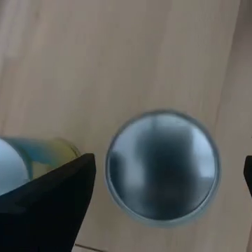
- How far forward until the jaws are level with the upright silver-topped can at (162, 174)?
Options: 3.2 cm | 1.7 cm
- 1.7 cm
